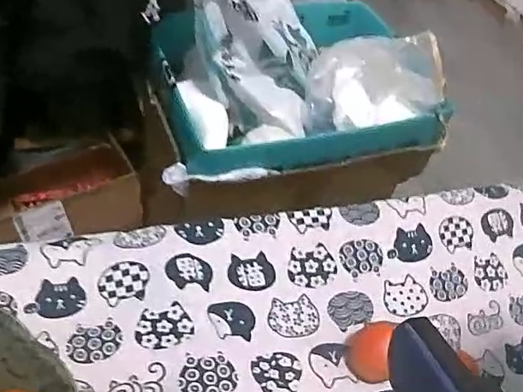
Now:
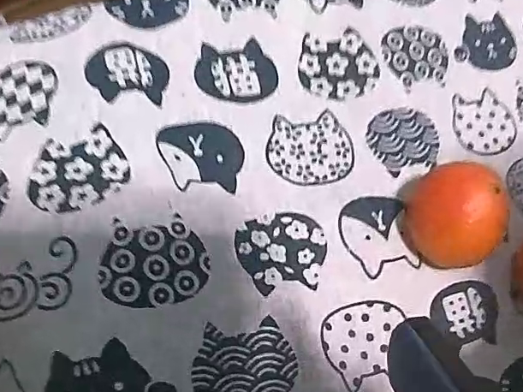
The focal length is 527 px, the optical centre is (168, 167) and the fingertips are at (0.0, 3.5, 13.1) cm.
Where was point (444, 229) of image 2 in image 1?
[372, 360]
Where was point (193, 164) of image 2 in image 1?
[227, 325]
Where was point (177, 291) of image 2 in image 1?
[221, 390]
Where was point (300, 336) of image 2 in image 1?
out of view
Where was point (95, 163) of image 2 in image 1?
[173, 323]
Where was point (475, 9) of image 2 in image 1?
[404, 223]
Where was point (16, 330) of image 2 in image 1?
out of view
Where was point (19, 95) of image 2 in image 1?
[124, 281]
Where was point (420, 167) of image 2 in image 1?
[359, 325]
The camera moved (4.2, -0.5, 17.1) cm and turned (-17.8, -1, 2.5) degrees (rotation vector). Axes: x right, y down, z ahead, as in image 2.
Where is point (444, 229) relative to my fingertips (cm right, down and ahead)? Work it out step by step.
Same point in image 1: (372, 360)
Lens distortion: large, but it mostly cancels out here
With the camera's turn undone = (372, 360) rotated by (17.8, 1, -2.5) degrees = (375, 180)
Disparity in x = 375 − 444 = -69 px
Pixels from centre = 375 − 168 = 207 px
Depth = (focal length × move right − pixels from centre × move ahead) ÷ disparity = (527 × 4.2 − 207 × 17.1) ÷ (-69) = (2213.4 − 3539.7) ÷ (-69) = -1326.3 ÷ (-69) = 19.2 cm
Right of the camera ≈ 11.2 cm
Down from the camera ≈ 2.5 cm
Offset = (right, down, depth) − fingertips = (11.2, 2.5, 19.2) − (0.0, 3.5, 13.1) = (11.2, -1.0, 6.1) cm
Is that point where the fingertips would close? no
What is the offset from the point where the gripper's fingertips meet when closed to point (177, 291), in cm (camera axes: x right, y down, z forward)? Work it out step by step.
Same point in image 1: (221, 390)
Lens distortion: too large to triangulate
Depth by eye ≈ 18.7 cm
Right of the camera = (x − centre x) × depth ÷ focal length = (177 − 168) × 18.7 ÷ 527 = 0.3 cm
Down from the camera = (y − centre y) × depth ÷ focal length = (291 − 167) × 18.7 ÷ 527 = 4.4 cm
Offset = (right, down, depth) − fingertips = (0.3, 4.4, 18.7) − (0.0, 3.5, 13.1) = (0.3, 0.9, 5.6) cm
Is that point where the fingertips would close? no
